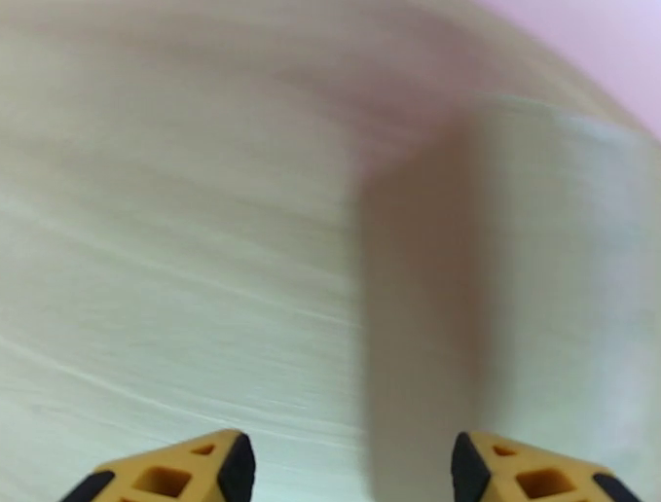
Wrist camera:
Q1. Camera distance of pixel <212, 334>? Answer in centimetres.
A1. 25.5 cm

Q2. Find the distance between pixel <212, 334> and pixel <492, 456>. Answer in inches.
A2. 8.4 in

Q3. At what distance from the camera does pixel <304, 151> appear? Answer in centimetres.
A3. 28.1 cm

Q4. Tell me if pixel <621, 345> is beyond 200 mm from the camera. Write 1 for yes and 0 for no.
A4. 1

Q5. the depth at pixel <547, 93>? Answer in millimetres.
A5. 351 mm

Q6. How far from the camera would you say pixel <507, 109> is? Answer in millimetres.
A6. 333 mm

